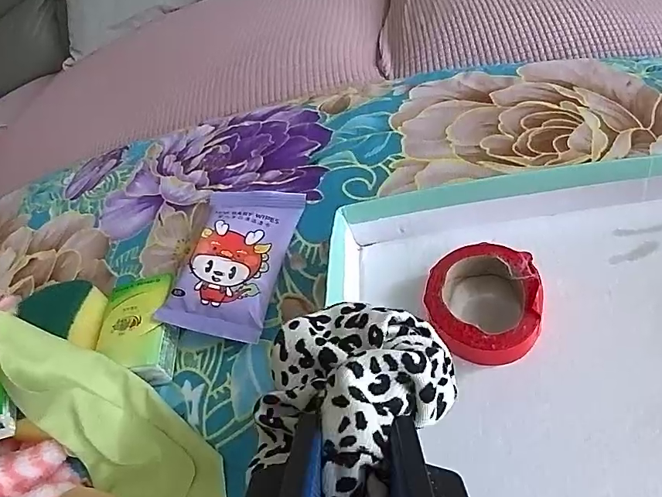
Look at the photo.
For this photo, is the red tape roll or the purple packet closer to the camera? The red tape roll.
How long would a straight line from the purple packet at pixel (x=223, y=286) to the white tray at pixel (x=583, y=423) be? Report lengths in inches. 7.3 inches.
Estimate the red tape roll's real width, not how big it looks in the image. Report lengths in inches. 2.0 inches.
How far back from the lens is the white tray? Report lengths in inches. 6.8 inches.
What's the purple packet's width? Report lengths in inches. 1.9 inches.
